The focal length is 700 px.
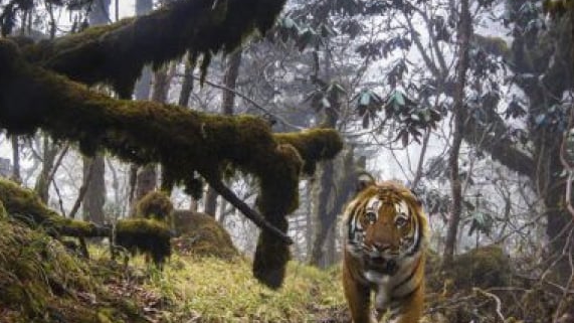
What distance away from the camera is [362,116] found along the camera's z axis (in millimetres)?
11340

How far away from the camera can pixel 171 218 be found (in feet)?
33.1

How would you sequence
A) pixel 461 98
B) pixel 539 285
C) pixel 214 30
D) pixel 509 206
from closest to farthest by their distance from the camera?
pixel 214 30 → pixel 539 285 → pixel 461 98 → pixel 509 206

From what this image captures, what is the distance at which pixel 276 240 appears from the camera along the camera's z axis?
527cm

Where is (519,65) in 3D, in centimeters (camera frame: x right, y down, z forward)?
(554, -228, 1718)

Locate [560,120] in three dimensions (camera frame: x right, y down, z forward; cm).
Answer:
(510, -77, 1346)

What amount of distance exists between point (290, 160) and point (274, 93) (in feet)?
45.7

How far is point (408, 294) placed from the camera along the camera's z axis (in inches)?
215

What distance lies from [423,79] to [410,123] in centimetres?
575

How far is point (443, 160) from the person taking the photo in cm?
1986

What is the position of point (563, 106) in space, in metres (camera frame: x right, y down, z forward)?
(5.25, -1.05, 13.71)

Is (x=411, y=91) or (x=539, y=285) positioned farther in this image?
(x=411, y=91)

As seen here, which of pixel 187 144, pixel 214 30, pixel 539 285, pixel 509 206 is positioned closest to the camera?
pixel 187 144

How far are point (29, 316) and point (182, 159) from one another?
4.80 ft

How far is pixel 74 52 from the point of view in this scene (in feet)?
19.2

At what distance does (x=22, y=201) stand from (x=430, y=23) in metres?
11.2

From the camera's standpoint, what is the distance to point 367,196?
18.8ft

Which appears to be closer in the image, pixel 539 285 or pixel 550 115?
pixel 539 285

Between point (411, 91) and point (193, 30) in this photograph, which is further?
point (411, 91)

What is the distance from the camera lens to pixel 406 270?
549 centimetres

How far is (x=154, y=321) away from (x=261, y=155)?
1.92 meters

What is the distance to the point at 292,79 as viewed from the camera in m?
27.7

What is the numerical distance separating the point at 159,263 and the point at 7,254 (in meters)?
3.45
